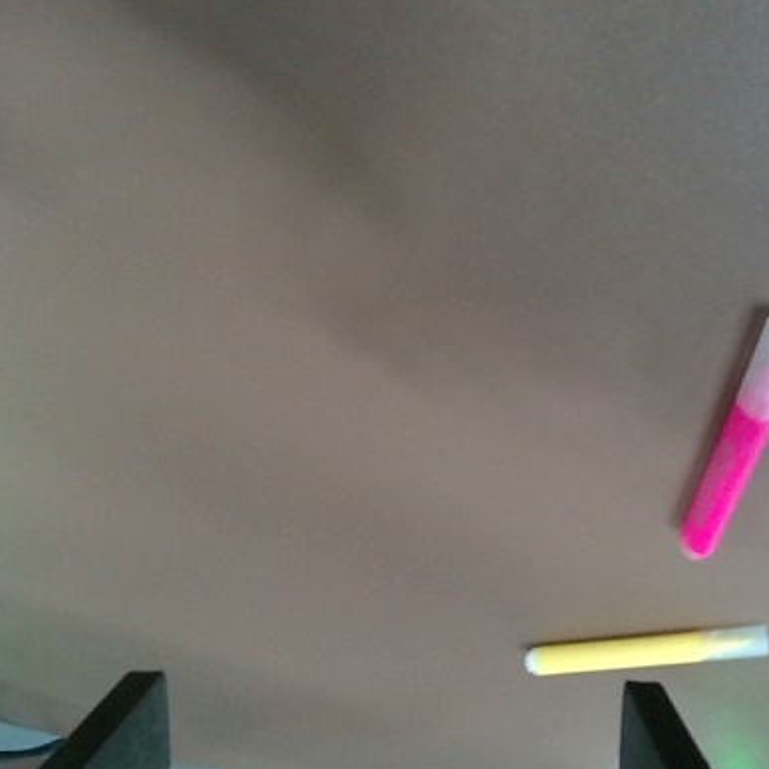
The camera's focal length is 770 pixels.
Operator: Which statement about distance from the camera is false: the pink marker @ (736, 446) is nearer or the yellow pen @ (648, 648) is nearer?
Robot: The yellow pen is nearer.
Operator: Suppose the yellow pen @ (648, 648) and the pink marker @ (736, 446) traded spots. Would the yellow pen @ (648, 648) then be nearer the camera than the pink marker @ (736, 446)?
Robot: Yes.
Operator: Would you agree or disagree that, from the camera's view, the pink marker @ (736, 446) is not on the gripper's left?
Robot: Agree.
